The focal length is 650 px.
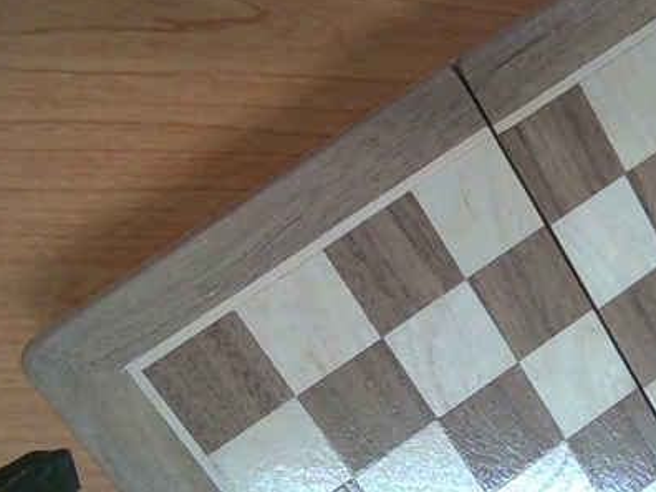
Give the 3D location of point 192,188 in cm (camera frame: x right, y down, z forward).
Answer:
(-4.1, -1.7, 20.0)

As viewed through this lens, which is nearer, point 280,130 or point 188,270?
point 188,270

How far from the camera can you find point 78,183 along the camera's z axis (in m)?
0.20

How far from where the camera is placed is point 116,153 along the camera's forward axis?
0.20 m

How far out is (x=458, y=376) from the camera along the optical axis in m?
0.19

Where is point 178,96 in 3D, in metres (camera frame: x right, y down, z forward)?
(-0.044, -0.044, 0.197)

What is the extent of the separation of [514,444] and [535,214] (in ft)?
0.23

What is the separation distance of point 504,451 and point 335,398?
0.06m

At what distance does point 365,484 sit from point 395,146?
0.10 metres

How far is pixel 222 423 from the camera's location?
0.18 meters

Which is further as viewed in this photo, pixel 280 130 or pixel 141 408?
pixel 280 130

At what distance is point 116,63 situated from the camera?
0.19 meters

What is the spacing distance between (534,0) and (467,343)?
0.11 metres

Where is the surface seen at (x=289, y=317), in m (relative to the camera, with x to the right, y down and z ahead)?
(-0.011, 0.020, 0.181)

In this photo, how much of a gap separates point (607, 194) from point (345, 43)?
0.300ft

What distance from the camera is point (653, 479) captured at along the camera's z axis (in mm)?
199

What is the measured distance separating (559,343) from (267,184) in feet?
0.32

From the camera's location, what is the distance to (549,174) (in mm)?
185

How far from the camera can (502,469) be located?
0.634 ft

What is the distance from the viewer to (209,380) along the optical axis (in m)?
0.18
